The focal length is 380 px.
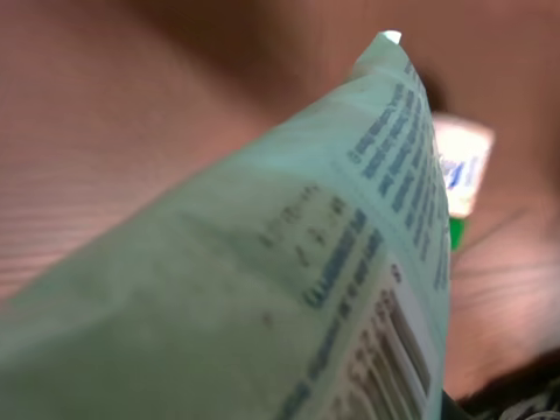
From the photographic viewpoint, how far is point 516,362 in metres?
0.407

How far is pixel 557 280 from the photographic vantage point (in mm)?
402

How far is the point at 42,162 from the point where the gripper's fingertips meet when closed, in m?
0.196

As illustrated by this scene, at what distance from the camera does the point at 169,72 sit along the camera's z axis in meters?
0.230

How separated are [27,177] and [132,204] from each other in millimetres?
54

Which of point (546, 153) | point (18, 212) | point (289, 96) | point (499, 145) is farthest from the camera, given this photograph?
point (546, 153)

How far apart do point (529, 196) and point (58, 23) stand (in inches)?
15.85

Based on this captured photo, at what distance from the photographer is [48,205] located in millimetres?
226

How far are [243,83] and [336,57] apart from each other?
6.9 centimetres

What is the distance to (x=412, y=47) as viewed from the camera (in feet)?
0.912

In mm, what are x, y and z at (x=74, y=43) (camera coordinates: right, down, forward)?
(-109, -89, 212)

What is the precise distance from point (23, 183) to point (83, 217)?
34 mm

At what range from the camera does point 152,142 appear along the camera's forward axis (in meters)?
0.236

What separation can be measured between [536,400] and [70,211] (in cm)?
48.3

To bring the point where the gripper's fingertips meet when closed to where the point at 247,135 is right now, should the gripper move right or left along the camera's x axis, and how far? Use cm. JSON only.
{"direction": "left", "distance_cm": 2.9}

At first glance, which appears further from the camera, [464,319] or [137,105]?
[464,319]

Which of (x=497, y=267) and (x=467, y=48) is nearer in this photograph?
(x=467, y=48)

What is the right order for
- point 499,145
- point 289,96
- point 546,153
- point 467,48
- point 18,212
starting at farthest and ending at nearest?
point 546,153 > point 499,145 > point 467,48 > point 289,96 > point 18,212

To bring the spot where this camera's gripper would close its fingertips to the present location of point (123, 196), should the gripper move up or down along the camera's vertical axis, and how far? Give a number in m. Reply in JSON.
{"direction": "up", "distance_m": 0.042}

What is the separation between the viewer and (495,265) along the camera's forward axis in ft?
1.183

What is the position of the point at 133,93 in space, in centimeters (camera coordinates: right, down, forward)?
(-8.3, -6.7, 22.7)

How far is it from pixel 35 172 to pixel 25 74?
2.01 inches

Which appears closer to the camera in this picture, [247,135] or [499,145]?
[247,135]

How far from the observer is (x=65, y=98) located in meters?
0.217

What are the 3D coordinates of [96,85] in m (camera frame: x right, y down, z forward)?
(-0.101, -0.069, 0.220)

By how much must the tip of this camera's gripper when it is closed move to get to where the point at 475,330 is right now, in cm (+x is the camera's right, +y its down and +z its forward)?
(19.3, 9.1, 27.6)

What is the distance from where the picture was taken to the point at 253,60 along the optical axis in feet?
0.798
